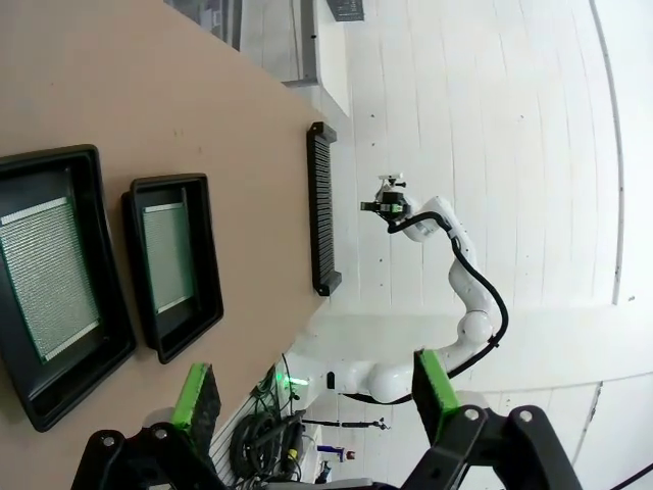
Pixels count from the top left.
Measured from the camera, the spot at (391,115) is 83.1 inches away.
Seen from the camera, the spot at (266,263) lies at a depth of 27.5 inches.
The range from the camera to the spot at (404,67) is 80.5 inches.
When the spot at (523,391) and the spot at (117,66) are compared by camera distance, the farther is the spot at (523,391).
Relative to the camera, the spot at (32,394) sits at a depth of 8.1 inches.
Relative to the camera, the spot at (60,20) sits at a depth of 8.4 inches.
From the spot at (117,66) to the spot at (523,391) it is 98.7 inches.
